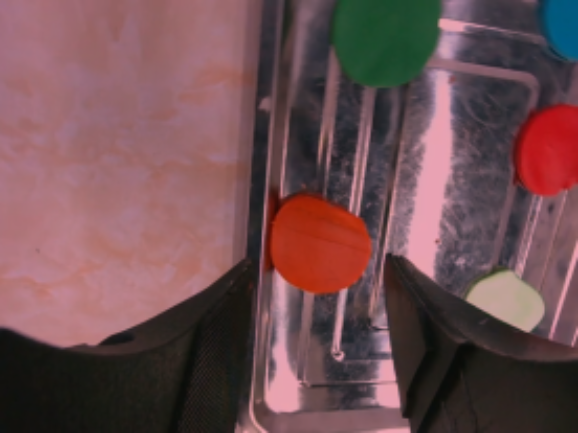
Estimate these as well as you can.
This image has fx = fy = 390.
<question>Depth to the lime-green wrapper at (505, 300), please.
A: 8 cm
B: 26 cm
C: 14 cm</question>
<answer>B: 26 cm</answer>
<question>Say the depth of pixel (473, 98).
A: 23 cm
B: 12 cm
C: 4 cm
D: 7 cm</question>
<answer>A: 23 cm</answer>
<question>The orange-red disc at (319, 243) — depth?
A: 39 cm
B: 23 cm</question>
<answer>B: 23 cm</answer>
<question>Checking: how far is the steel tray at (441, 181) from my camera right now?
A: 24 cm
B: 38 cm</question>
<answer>A: 24 cm</answer>
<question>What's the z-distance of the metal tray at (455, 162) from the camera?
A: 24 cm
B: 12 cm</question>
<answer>A: 24 cm</answer>
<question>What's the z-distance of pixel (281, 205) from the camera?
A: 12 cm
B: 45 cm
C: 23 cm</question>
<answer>C: 23 cm</answer>
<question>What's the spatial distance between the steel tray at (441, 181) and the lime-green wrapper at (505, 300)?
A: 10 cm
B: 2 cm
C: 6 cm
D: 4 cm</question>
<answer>A: 10 cm</answer>
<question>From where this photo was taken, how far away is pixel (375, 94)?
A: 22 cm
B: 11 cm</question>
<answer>A: 22 cm</answer>
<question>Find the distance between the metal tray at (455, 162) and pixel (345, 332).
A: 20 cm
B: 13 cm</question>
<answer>B: 13 cm</answer>
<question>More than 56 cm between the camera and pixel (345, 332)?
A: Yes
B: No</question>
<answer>B: No</answer>
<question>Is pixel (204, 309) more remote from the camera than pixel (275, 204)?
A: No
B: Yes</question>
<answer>A: No</answer>
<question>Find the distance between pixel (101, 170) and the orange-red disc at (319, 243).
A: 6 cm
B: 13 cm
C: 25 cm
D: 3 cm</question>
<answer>B: 13 cm</answer>
